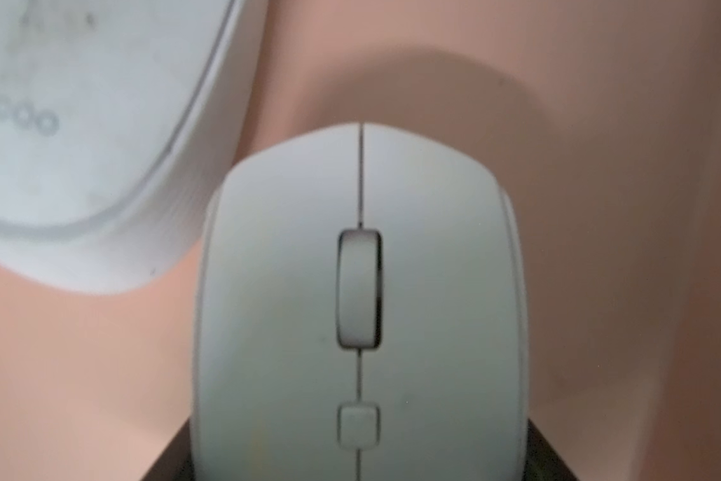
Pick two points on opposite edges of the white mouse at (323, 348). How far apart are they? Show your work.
Real size ~ 5.4 cm
Edge pixels: (195, 348), (526, 348)
Size in pixels = 526 - 195 = 331 px
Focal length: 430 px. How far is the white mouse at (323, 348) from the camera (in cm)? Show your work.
Depth = focal length * real size / size in pixels = 430 * 5.4 / 331 = 7.0 cm
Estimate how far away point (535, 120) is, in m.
0.099
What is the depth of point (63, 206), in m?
0.072
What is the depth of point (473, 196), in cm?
7.3
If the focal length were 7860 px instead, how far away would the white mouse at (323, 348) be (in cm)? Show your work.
Depth = focal length * real size / size in pixels = 7860 * 5.4 / 331 = 128.2 cm
